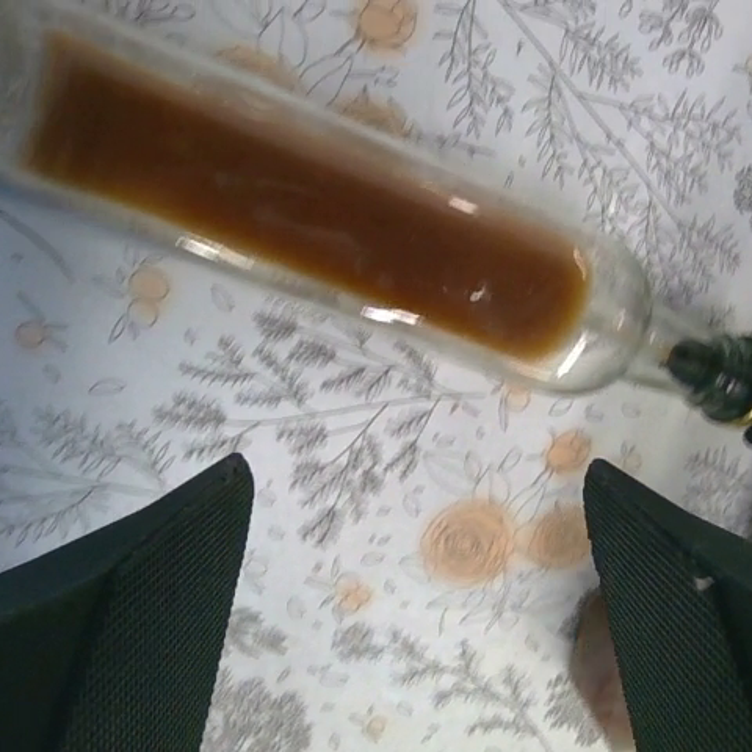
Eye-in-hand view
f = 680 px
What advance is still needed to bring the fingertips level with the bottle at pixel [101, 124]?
11.7 cm more.

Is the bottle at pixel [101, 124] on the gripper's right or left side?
Left for the bottle at pixel [101, 124].

